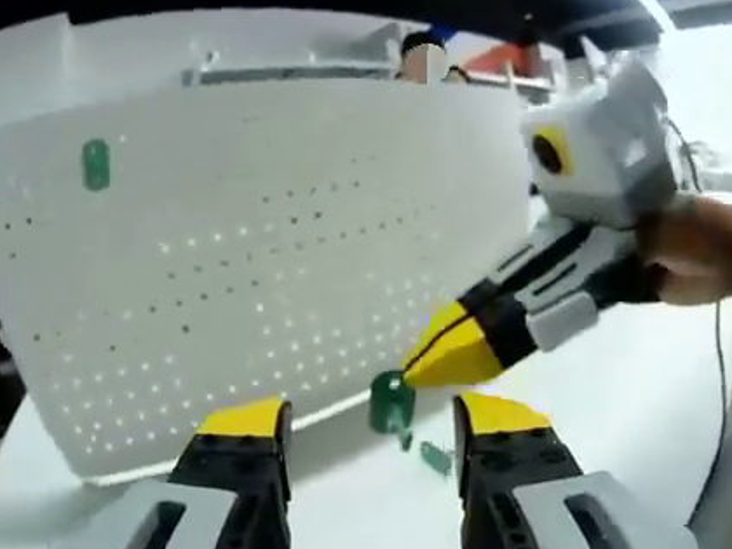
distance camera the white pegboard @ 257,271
about 34.7 centimetres
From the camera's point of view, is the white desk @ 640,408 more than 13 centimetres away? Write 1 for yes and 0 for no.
1
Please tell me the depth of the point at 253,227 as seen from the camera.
about 33.8 centimetres
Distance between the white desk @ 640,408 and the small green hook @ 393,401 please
about 30.5 centimetres
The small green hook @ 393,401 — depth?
about 18.2 centimetres
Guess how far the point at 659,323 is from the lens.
about 42.5 centimetres
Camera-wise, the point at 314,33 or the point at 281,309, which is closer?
the point at 281,309
